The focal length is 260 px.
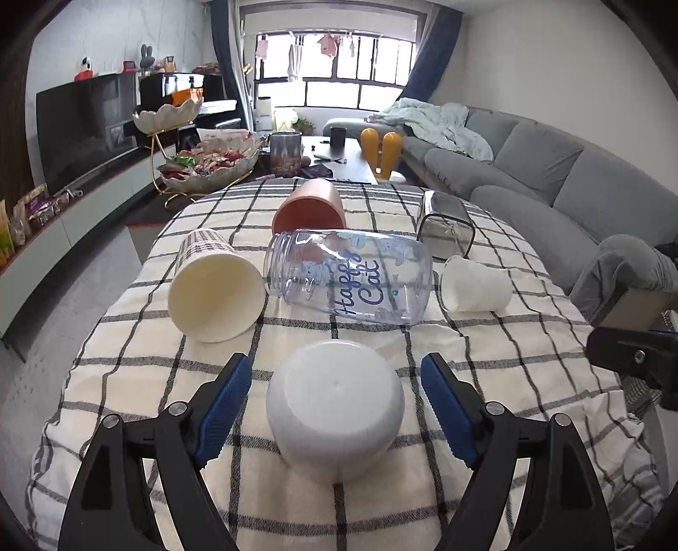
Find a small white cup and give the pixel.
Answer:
[475,284]

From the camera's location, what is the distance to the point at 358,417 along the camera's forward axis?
92 mm

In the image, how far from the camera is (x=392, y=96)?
12.051 ft

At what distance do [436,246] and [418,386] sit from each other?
0.205 metres

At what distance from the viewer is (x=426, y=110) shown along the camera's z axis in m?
2.022

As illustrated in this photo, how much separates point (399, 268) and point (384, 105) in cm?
496.6

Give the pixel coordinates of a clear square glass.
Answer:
(445, 225)

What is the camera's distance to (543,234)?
63.0 centimetres

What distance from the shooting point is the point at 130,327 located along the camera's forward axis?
0.182m

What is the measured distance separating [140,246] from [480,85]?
3.325 metres

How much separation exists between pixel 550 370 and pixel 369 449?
0.695 ft

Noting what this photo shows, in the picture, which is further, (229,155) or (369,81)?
(369,81)

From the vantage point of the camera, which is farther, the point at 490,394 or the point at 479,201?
the point at 479,201

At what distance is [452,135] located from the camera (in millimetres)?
1657

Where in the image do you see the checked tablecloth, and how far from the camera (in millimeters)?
[487,348], 199 millimeters

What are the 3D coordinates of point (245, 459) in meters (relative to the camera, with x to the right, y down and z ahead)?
(-0.054, 0.102, 0.123)

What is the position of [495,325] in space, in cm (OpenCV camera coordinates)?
(15.7, 3.7, 22.0)

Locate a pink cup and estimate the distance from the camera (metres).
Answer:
(309, 208), 0.238 metres

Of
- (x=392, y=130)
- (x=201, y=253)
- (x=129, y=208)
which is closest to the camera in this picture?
(x=201, y=253)

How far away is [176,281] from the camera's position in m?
0.145

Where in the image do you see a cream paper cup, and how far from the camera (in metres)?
(214, 288), 0.169 metres

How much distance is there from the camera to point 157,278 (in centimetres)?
23.6
